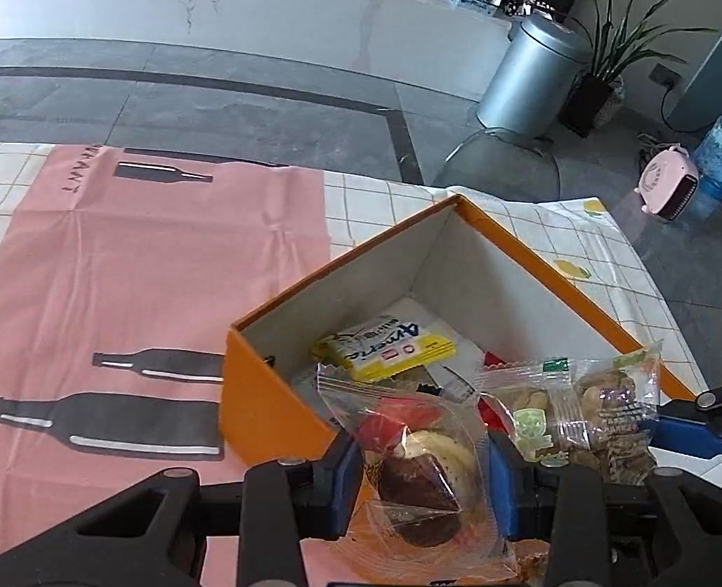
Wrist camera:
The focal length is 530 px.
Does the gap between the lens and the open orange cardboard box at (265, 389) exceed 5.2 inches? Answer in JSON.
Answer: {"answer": true}
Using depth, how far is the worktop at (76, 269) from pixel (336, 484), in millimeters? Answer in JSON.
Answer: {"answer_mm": 354}
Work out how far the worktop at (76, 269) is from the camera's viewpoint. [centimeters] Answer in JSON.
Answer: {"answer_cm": 37.5}
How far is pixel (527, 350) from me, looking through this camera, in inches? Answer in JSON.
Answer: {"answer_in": 15.7}
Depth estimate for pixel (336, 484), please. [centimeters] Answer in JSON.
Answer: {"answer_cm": 10.7}
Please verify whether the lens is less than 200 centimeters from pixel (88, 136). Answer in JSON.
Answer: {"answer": true}
